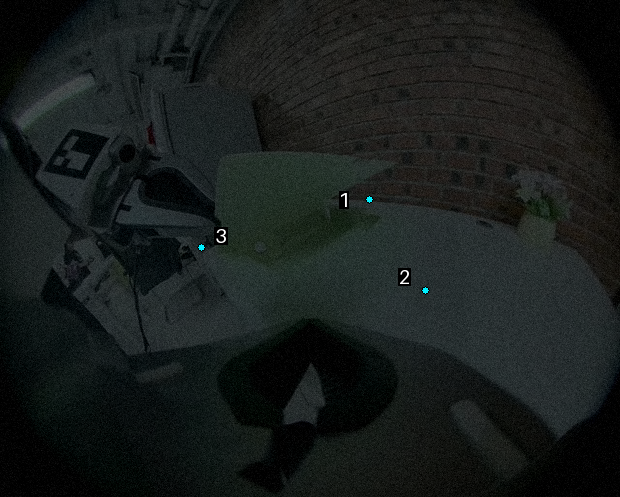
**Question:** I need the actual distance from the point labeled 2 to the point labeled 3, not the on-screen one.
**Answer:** 35 in

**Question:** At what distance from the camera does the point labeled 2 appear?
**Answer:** 7 in

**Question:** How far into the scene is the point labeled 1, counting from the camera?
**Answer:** 24 in

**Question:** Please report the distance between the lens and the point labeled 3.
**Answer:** 27 in

